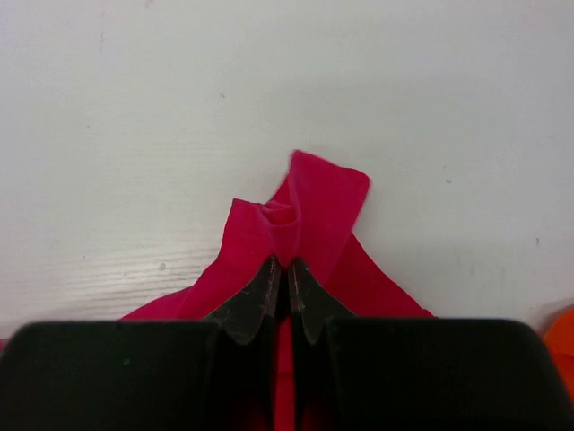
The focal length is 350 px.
(1) What's the camera's distance to the point at (396,204)?
a) 25.4 centimeters b) 11.6 centimeters c) 55.4 centimeters
Solution: a)
(2) What distance separates the point at (348,16) from the camera?
a) 41.5 centimeters b) 28.3 centimeters
Solution: b)
(3) What distance is the point at (534,198) from the camera at?
a) 42.4 centimeters b) 69.2 centimeters c) 112.9 centimeters d) 26.0 centimeters
Solution: d)
